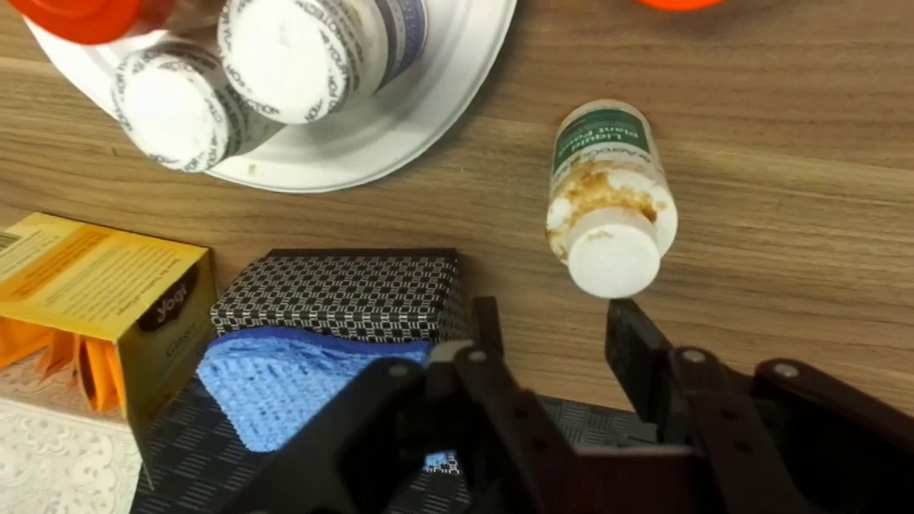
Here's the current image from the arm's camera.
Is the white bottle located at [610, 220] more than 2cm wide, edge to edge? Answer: yes
